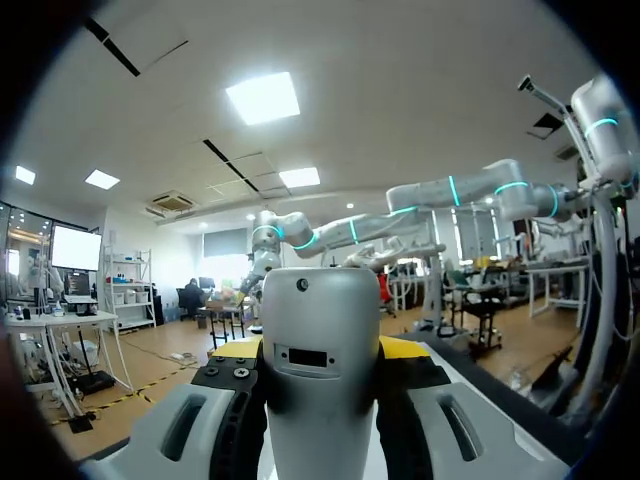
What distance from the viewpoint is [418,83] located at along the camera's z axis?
140.5cm

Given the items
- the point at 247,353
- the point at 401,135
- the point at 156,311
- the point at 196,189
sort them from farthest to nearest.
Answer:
the point at 156,311 → the point at 196,189 → the point at 401,135 → the point at 247,353

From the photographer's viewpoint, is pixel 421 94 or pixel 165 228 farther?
pixel 165 228

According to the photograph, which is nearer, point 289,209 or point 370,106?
point 370,106

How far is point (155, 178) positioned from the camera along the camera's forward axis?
2.39 m

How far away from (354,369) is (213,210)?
4.78 metres

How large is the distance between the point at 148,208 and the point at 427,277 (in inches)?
203.97

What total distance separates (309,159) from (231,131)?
3.978 feet

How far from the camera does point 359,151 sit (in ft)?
8.93

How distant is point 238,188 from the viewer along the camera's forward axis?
3476mm

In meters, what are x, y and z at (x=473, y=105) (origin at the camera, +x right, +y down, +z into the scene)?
(1.660, -1.590, 1.516)

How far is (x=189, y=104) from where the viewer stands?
135.0cm

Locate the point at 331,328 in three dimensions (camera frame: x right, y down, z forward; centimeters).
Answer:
(0.3, 3.4, 8.5)

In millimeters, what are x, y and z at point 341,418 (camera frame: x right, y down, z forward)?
(8, 84, 78)

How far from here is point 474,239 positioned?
3.97 metres

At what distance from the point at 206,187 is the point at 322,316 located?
385.3cm

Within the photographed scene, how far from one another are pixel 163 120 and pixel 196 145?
62.0 cm

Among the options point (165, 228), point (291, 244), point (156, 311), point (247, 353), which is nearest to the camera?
point (247, 353)

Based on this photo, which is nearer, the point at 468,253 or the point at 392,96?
the point at 392,96

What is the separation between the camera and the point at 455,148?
2.48 meters

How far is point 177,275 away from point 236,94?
4.86 m

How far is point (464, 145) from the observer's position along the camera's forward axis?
2.35 m

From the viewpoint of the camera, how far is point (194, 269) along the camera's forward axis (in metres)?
5.09
